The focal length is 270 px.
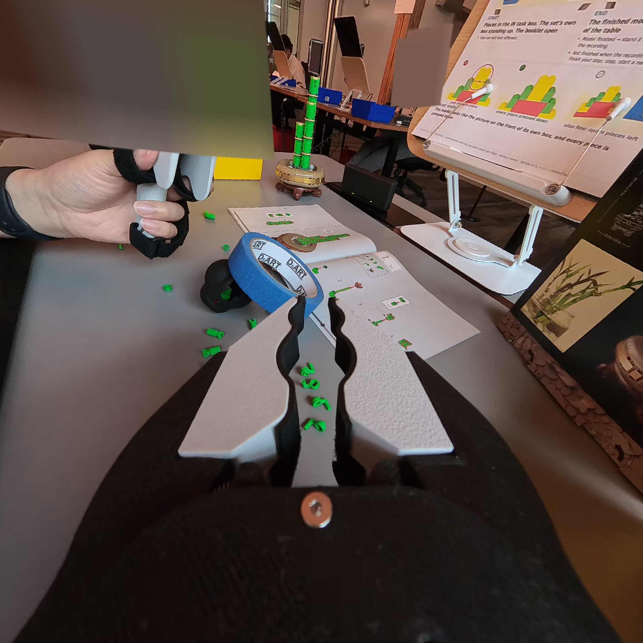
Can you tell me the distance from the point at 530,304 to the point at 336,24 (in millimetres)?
2798

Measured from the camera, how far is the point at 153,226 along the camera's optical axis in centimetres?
24.8

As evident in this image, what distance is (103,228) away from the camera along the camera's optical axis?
9.94 inches

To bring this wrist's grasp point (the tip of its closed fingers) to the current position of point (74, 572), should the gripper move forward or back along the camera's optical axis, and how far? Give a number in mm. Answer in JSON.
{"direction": "back", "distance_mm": 107}

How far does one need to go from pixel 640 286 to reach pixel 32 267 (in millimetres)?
540

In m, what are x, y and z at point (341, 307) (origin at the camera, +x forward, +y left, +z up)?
(0.122, -0.009, 0.006)

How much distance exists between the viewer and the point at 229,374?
0.086m

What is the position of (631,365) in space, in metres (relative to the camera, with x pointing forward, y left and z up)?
(0.205, -0.235, -0.033)

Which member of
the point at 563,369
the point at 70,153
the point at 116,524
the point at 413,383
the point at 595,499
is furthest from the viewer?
the point at 70,153

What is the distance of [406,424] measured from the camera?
7.0 cm

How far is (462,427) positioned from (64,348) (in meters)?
0.278

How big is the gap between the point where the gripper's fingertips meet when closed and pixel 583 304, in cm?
24.9

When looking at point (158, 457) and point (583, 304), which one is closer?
point (158, 457)

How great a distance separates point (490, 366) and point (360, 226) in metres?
0.325

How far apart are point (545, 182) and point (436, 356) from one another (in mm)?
228

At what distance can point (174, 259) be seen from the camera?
326mm

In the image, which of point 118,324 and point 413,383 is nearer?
point 413,383

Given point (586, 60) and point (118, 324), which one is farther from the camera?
point (586, 60)

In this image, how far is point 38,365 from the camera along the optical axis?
0.198 meters

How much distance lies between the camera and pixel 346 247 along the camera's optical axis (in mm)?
403

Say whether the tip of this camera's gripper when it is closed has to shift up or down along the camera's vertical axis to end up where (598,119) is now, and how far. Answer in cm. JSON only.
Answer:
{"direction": "up", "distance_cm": 19.6}

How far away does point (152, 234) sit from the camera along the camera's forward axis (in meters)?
0.253

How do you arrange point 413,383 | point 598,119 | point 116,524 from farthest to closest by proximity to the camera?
point 598,119
point 413,383
point 116,524

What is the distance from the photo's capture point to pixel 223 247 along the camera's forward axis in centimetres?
35.9

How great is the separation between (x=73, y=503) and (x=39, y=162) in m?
0.616

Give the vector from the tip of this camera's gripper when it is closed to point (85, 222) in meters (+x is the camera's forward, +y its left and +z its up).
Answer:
(0.094, 0.215, 0.077)

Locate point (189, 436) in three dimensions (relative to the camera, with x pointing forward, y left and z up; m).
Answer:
(0.067, 0.033, -0.029)
